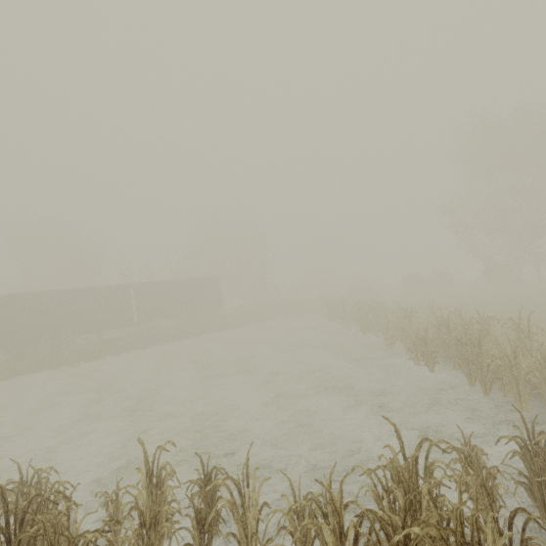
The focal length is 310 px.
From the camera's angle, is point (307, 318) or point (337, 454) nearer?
point (337, 454)

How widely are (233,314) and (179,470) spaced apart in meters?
26.6

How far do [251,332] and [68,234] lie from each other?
33.9m

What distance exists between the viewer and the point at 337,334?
21746mm

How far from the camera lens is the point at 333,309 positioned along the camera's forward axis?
26.5 meters

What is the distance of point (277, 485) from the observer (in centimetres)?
636

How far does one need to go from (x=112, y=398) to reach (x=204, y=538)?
42.3 feet

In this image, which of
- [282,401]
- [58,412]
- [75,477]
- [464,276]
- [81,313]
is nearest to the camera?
[75,477]

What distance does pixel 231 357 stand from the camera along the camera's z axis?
19.7 m

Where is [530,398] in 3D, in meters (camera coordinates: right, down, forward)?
(6.84, 3.35, 8.24)

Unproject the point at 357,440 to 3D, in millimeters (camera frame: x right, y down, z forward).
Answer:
(2093, 4155, 7685)

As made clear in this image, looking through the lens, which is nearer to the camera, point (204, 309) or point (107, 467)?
point (107, 467)

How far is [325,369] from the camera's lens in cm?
1405

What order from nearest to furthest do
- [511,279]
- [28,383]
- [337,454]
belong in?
[337,454] → [28,383] → [511,279]

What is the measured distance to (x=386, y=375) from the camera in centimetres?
1194

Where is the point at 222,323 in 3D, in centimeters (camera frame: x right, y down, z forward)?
(-489, 496, 3048)

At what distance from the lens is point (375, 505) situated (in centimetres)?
539

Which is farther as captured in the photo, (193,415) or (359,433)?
(193,415)

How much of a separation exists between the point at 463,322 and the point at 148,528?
1102 cm

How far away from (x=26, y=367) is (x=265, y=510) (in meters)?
22.7
